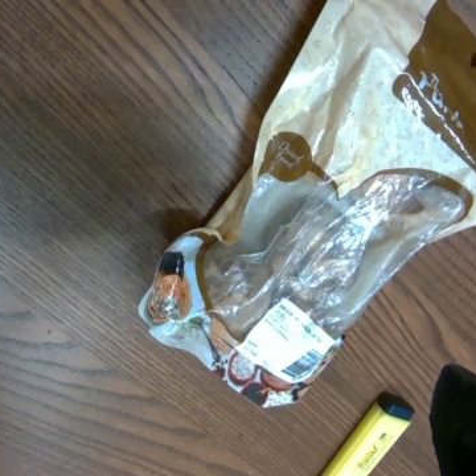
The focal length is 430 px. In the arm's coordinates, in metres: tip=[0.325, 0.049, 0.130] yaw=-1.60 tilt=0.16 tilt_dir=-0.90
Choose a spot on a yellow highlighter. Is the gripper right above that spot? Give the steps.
Yellow highlighter: at (384, 425)
Going straight down, the gripper lands at: (152, 211)
Offset right in the picture ≈ 0.149 m
Offset up in the picture ≈ -0.147 m
Picture right, in the arm's axes = (cos(yaw), sin(yaw)) = (cos(-1.60), sin(-1.60)) = (-0.029, -1.000)
Picture up, in the arm's axes = (-sin(yaw), cos(yaw)) = (1.000, -0.029)
Move = offset right * picture right + offset up * picture up = 0.149 * (-0.029, -1.000) + (-0.147) * (1.000, -0.029) = (-0.151, -0.145) m
Target = tip + move = (0.325, 0.049) + (-0.151, -0.145) = (0.174, -0.096) m
Length of the move = sqrt((-0.151)^2 + (-0.145)^2) = 0.209 m
Lined up (within 0.02 m)? 0.209 >= 0.02, so no
